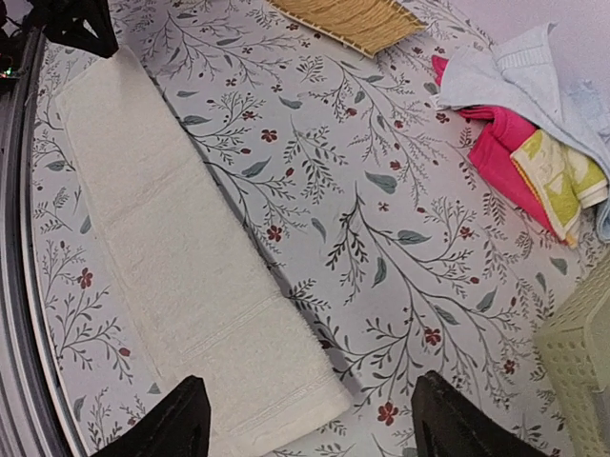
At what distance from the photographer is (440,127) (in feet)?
1.104

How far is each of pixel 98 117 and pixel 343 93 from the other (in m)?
0.291

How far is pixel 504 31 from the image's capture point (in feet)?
1.306

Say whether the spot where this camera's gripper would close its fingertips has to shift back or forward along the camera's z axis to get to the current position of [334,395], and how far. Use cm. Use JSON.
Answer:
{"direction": "forward", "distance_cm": 12.9}

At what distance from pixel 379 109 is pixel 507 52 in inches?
7.35

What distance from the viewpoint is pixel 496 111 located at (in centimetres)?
28.3

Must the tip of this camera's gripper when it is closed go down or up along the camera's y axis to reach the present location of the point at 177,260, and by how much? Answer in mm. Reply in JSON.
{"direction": "up", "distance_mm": 23}

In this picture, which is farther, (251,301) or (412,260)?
(412,260)

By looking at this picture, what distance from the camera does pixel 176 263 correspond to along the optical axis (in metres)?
0.262

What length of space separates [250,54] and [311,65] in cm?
7.8

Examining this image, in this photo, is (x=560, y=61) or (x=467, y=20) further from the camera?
(x=467, y=20)

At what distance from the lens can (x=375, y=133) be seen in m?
0.325

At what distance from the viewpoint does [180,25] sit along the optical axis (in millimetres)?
388

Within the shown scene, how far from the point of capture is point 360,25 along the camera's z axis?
380 mm

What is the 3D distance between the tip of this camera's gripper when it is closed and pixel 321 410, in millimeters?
150

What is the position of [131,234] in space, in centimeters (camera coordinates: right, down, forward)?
(-16.0, 0.8, 26.7)

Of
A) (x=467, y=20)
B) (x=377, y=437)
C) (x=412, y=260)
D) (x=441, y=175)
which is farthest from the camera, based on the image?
(x=467, y=20)

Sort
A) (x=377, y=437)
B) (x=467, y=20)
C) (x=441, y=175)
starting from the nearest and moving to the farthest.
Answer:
(x=377, y=437) < (x=441, y=175) < (x=467, y=20)

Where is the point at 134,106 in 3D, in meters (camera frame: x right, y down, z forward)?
(-0.198, -0.139, 0.322)

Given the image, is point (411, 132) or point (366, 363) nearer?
point (366, 363)

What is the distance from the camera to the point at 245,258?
26.4cm

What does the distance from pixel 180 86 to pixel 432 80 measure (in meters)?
0.311

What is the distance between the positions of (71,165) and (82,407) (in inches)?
9.93

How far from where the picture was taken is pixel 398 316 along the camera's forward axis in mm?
258

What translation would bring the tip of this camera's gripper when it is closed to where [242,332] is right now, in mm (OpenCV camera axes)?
(-52, 32, 151)

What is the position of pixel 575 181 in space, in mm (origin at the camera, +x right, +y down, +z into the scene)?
(292, -49, 267)

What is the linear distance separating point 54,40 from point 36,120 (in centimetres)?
13.7
